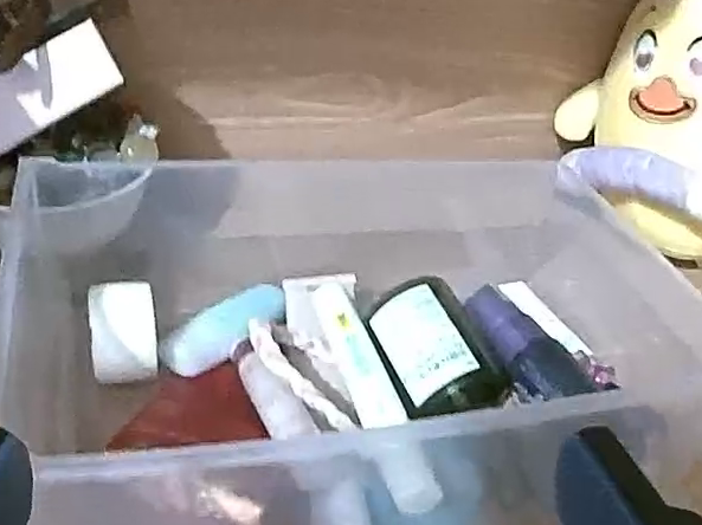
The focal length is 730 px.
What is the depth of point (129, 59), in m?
0.387
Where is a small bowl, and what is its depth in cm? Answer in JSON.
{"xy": [68, 225], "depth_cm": 30.4}
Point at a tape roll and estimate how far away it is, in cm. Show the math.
Location: (120, 310)
Edge pixels: (118, 282), (128, 382)
Size in the image = √((128 − 118)² + (382 − 282)²) = 100 px
Actual size ≈ 3.9 cm
Depth = focal length × actual size ÷ size in the image = 730 × 3.9 ÷ 100 = 28.5 cm
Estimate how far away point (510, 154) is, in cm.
49.7
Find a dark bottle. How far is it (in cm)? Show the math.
Location: (436, 358)
Edge pixels: (390, 374), (477, 330)
Size in the image = √((477 − 390)² + (374 − 330)²) = 97 px
Actual size ≈ 3.7 cm
Depth = focal length × actual size ÷ size in the image = 730 × 3.7 ÷ 97 = 27.8 cm
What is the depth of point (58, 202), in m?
0.298
